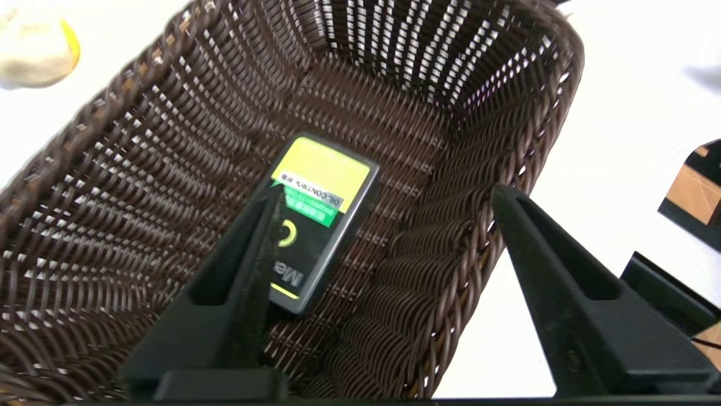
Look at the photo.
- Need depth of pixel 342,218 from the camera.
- 25.8 centimeters
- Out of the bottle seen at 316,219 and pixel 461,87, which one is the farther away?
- pixel 461,87
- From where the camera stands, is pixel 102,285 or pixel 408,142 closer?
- pixel 102,285
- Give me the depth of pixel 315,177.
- 26.6 centimeters
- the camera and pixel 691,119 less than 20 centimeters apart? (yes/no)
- no
